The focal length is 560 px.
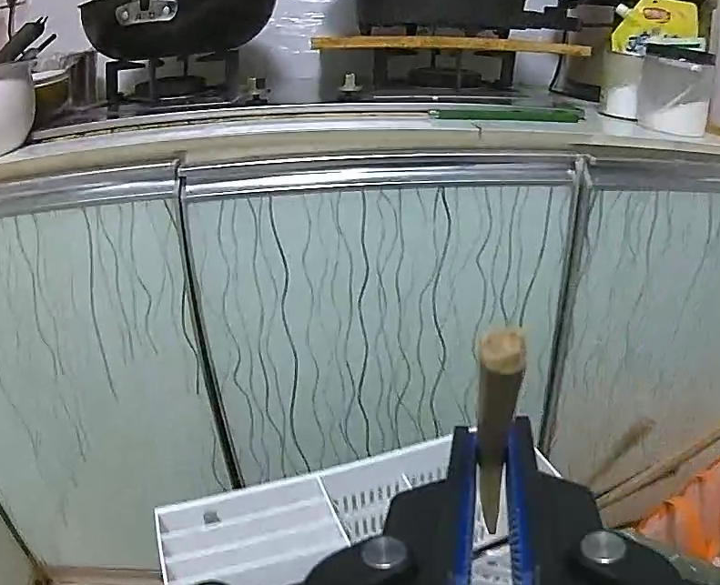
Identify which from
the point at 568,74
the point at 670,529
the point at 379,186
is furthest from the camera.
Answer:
the point at 568,74

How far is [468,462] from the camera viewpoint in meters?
0.10

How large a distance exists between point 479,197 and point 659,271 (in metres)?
0.27

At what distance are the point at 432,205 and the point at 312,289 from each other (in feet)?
0.55

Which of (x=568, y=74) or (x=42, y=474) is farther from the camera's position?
(x=568, y=74)

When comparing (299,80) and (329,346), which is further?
(299,80)

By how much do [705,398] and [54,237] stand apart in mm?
960

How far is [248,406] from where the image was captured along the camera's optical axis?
70.7 cm

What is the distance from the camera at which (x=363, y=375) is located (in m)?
0.70

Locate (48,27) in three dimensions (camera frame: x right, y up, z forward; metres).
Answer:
(-0.700, 0.551, 0.971)

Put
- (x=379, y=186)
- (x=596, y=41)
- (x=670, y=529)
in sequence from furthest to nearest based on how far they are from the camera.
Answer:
(x=596, y=41)
(x=670, y=529)
(x=379, y=186)

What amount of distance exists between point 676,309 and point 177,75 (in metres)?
0.90

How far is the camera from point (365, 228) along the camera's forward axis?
61.7cm

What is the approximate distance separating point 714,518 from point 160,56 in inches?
43.34

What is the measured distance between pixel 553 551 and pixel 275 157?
1.795 ft

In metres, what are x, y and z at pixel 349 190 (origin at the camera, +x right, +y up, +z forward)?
(-0.013, 0.109, 0.597)

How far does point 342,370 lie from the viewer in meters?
0.69

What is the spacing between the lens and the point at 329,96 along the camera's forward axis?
702 mm

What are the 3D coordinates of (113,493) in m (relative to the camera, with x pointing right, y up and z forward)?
(-0.390, -0.293, 0.758)

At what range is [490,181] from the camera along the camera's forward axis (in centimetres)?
60.1

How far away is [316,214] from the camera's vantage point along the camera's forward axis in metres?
0.61

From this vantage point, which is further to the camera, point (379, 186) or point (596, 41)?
point (596, 41)

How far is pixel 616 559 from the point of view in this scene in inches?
2.64
